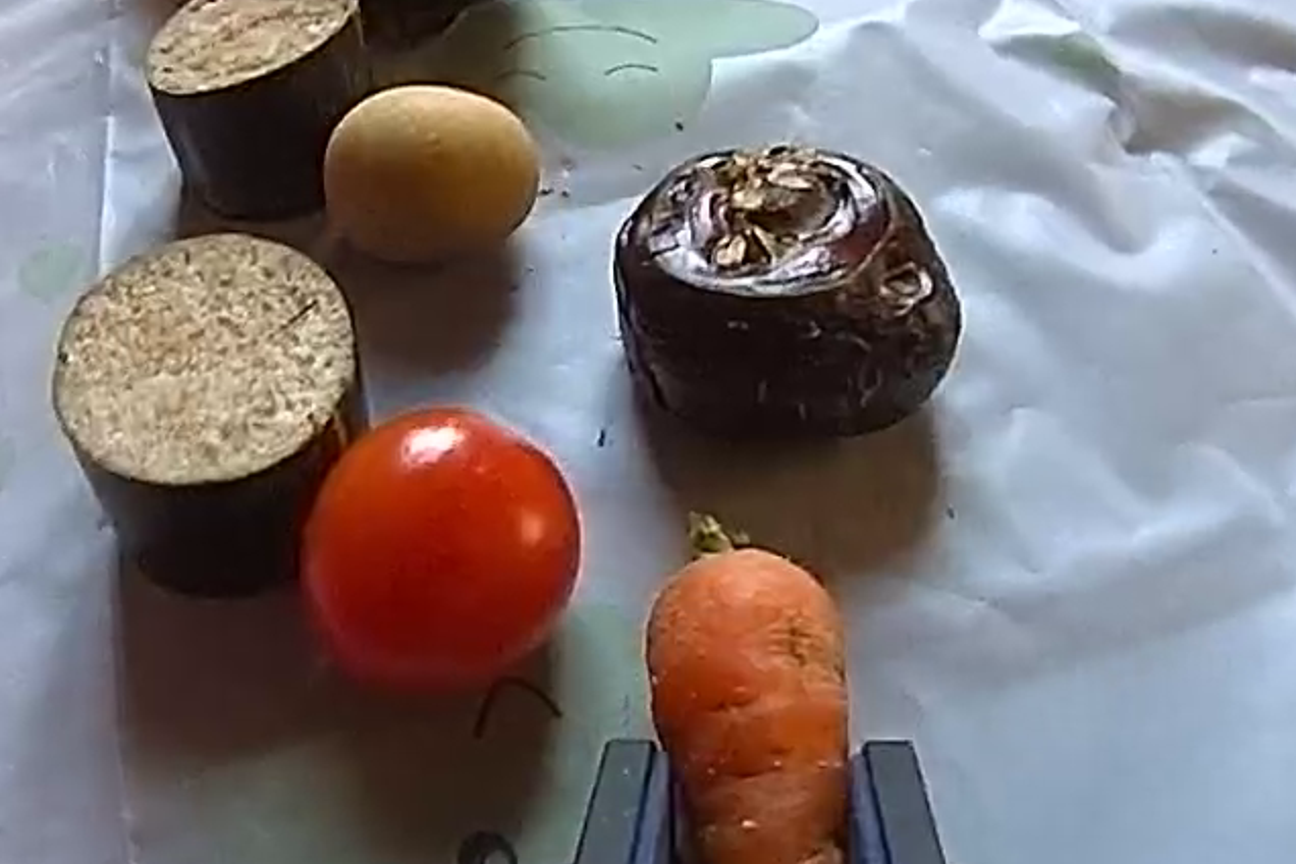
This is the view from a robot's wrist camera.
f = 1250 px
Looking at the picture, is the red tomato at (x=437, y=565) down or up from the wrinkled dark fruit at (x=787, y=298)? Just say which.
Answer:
Down.
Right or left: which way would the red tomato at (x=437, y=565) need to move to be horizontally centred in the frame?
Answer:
Right.
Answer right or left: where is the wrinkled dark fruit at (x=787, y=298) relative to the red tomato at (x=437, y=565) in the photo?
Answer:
Right.
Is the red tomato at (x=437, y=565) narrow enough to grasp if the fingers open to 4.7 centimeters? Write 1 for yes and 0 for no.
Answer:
1
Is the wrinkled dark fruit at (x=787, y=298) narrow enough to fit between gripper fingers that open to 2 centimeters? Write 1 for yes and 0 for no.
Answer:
0
